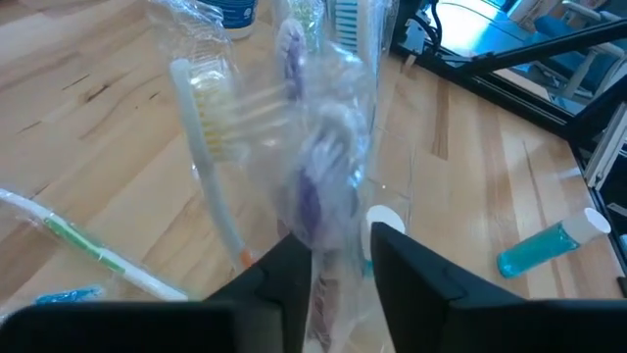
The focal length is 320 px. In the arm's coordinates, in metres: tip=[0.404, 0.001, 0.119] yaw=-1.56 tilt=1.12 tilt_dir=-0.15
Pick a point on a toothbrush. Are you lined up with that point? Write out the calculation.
Toothbrush: pixel (66, 230)
Going straight down, the gripper lands at: (266, 341)
Gap right in the image ≈ -0.136 m
Gap up in the image ≈ 0.050 m
Image right, in the arm's axes = (cos(yaw), sin(yaw)) = (cos(-1.56), sin(-1.56)) = (0.011, -1.000)
Image up, in the arm's axes = (-sin(yaw), cos(yaw)) = (1.000, 0.011)
Move = gap right * image right + gap up * image up = -0.136 * (0.011, -1.000) + 0.050 * (1.000, 0.011) = (0.049, 0.137) m
Target = tip + move = (0.404, 0.001) + (0.049, 0.137) = (0.453, 0.138) m
Length of the move = sqrt(0.049^2 + 0.137^2) = 0.145 m
Lined up (within 0.02 m)? 0.145 >= 0.02, so no
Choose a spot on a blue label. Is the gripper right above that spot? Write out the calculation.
Blue label: pixel (245, 19)
Going straight down, the gripper lands at: (266, 341)
Gap right in the image ≈ -0.074 m
Gap up in the image ≈ 0.339 m
Image right, in the arm's axes = (cos(yaw), sin(yaw)) = (cos(-1.56), sin(-1.56)) = (0.011, -1.000)
Image up, in the arm's axes = (-sin(yaw), cos(yaw)) = (1.000, 0.011)
Move = gap right * image right + gap up * image up = -0.074 * (0.011, -1.000) + 0.339 * (1.000, 0.011) = (0.338, 0.078) m
Target = tip + move = (0.404, 0.001) + (0.338, 0.078) = (0.742, 0.079) m
Length of the move = sqrt(0.338^2 + 0.078^2) = 0.347 m
Lined up (within 0.02 m)? 0.347 >= 0.02, so no
